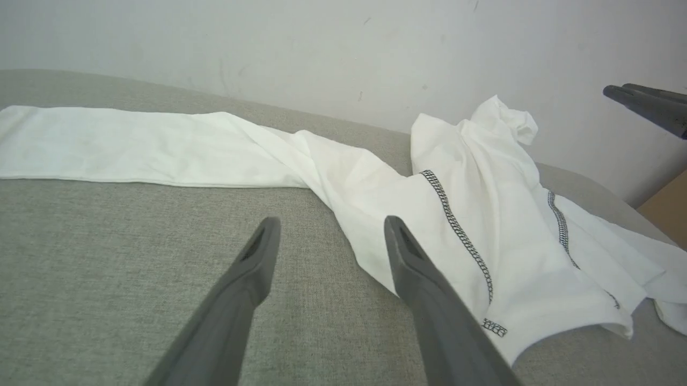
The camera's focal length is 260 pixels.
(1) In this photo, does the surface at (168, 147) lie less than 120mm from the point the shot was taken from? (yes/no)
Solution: No.
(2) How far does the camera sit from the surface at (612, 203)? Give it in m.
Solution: It's roughly 0.490m from the lens.
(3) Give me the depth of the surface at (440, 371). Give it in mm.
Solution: Approximately 61mm.
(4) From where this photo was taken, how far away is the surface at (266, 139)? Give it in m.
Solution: That's 0.258m.
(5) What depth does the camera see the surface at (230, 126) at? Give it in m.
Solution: I'd say 0.272m.
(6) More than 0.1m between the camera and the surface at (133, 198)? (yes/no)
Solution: Yes.
